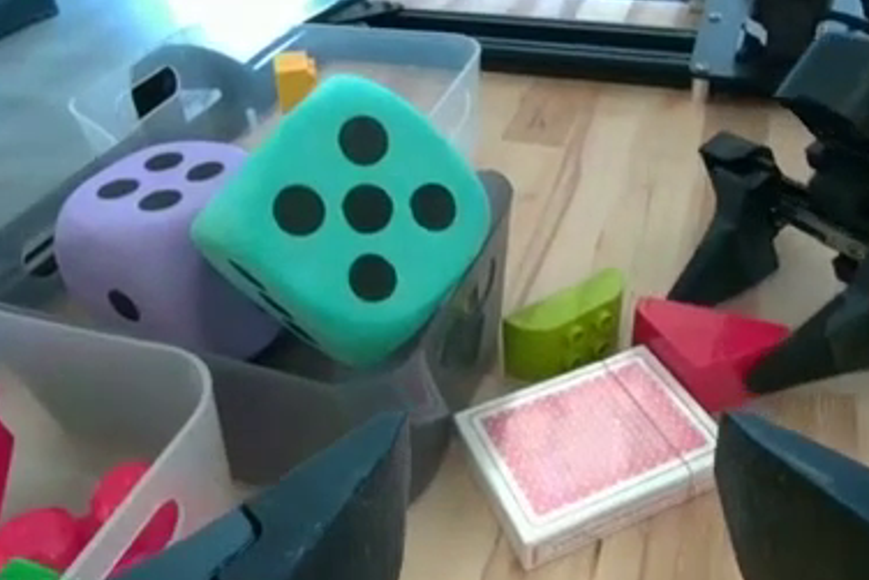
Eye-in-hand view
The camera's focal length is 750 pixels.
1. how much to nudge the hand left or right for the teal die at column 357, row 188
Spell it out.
left: six centimetres
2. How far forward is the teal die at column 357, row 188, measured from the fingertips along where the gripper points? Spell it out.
fourteen centimetres
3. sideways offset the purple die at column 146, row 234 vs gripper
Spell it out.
left: fifteen centimetres
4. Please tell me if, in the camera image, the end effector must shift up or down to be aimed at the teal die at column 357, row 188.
up
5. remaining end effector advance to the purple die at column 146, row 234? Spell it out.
eighteen centimetres
